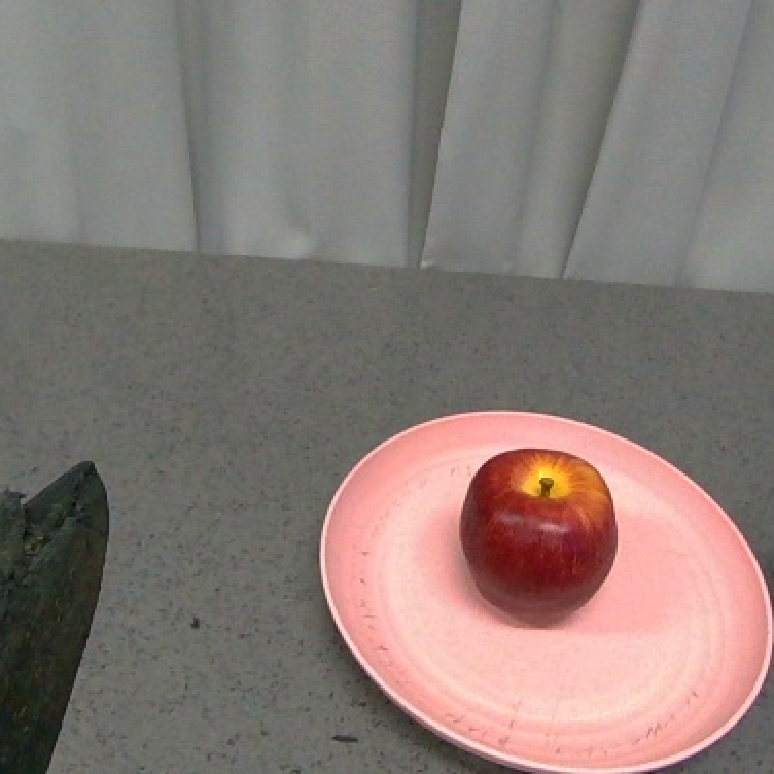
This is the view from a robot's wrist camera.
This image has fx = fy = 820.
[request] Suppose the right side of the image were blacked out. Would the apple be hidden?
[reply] Yes
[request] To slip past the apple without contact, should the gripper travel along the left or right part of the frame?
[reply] Left
